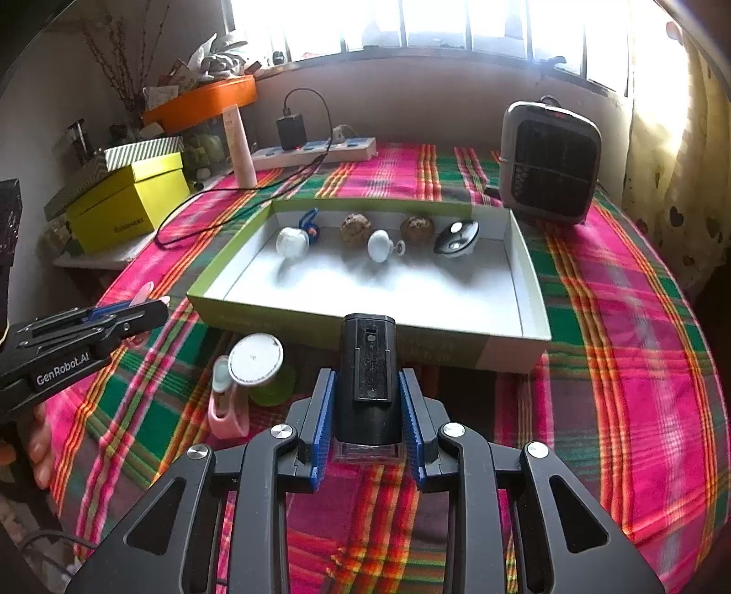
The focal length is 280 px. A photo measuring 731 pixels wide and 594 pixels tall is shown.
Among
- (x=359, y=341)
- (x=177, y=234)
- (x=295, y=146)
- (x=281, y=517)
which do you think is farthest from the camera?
(x=295, y=146)

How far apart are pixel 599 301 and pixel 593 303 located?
11mm

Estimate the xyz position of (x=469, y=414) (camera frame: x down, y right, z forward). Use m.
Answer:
(0.061, 0.059, 0.142)

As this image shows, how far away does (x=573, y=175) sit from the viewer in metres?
0.21

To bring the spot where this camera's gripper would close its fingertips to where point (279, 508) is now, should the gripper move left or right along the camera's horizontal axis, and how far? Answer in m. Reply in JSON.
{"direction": "left", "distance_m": 0.021}

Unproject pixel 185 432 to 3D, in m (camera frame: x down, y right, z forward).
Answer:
(0.083, -0.117, 0.144)

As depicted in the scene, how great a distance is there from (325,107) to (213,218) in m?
0.40

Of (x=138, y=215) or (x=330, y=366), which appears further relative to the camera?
(x=138, y=215)

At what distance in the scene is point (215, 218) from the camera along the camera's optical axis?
346mm

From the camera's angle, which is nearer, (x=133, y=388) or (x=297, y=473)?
(x=297, y=473)

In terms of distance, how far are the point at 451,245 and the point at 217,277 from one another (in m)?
0.20

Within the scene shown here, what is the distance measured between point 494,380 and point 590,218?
12.20 inches

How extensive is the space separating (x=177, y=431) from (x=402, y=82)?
67.2cm

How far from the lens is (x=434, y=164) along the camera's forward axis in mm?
403

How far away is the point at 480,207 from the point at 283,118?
412mm

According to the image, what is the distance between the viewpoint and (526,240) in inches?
9.63

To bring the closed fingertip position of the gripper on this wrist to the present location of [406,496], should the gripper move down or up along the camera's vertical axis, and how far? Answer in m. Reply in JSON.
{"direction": "down", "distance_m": 0.058}

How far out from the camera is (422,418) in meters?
0.08

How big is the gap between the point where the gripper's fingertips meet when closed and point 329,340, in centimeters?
4.8

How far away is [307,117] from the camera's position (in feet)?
1.80

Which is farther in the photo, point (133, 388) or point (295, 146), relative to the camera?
point (295, 146)

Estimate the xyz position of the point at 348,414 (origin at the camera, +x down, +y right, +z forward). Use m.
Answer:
(0.040, -0.006, 0.100)

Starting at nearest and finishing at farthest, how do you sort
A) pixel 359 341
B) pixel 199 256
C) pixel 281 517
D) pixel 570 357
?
pixel 281 517
pixel 359 341
pixel 570 357
pixel 199 256

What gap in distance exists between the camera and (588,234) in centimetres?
25.0

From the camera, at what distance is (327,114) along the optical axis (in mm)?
539

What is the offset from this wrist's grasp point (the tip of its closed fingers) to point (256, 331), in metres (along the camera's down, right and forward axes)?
(-0.020, -0.075, 0.055)

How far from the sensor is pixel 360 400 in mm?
99
